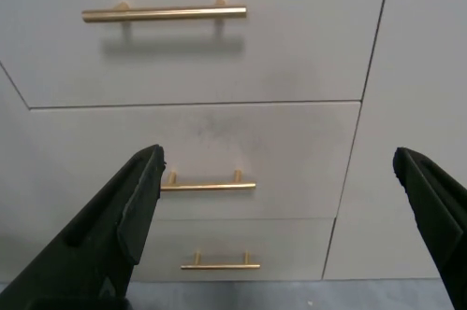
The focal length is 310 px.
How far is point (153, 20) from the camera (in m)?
0.263
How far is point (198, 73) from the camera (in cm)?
31.2
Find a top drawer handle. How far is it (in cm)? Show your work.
Location: (122, 14)
Endpoints: (81, 13), (246, 8)
Size in pixels = √((246 − 81)² + (13 − 8)²) = 165 px
Real size ≈ 13.7 cm
Depth = focal length × real size ÷ size in pixels = 310 × 13.7 ÷ 165 = 25.7 cm
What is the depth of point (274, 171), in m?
0.419
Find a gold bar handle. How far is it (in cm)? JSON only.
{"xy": [197, 261], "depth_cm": 59.5}
